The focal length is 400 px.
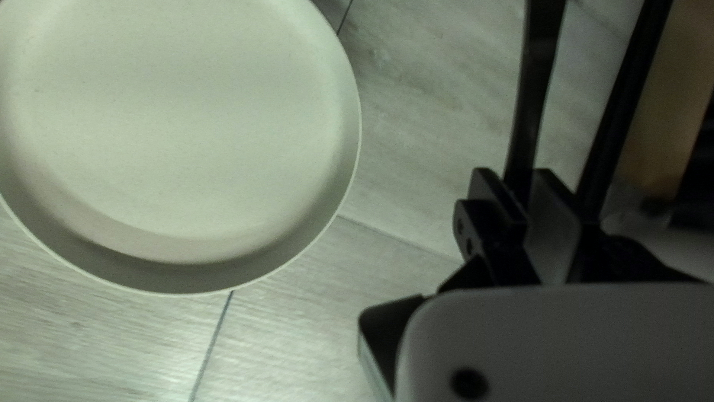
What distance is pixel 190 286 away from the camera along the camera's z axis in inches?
11.61

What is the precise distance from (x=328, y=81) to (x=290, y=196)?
0.331ft

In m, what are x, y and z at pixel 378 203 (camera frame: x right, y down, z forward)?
(0.023, 0.004, 0.364)

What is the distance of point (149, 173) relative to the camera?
0.297m

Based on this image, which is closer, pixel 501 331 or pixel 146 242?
pixel 501 331

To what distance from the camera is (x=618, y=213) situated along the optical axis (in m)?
0.465

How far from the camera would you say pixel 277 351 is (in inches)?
13.40

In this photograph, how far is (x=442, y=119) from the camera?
38.3 cm

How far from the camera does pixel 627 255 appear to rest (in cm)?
11.6

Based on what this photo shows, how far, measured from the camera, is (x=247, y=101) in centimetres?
31.7

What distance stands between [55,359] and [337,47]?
0.308m

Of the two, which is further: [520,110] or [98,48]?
[98,48]

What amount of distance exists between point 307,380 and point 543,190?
0.928 ft

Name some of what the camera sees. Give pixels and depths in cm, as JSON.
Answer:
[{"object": "dark utensil", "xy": [531, 111], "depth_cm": 12.6}]

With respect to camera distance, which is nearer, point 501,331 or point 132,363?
point 501,331

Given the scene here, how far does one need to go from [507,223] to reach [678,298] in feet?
0.154

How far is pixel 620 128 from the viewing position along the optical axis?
0.442 meters

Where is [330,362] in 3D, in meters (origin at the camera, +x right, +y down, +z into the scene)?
(-0.019, 0.145, 0.357)
